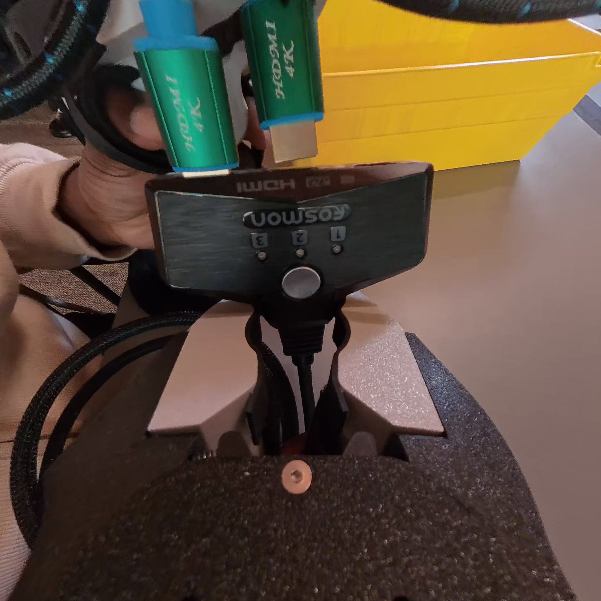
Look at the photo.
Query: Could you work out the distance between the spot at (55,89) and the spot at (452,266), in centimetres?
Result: 26.0 centimeters
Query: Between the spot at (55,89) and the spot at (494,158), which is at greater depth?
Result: the spot at (494,158)
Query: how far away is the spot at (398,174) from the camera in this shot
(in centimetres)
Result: 8.5 centimeters
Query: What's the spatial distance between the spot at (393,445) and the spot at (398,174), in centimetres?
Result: 8.1 centimeters
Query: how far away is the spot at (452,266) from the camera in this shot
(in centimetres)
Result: 22.9 centimeters
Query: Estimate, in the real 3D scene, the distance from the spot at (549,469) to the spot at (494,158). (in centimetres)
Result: 31.1 centimeters
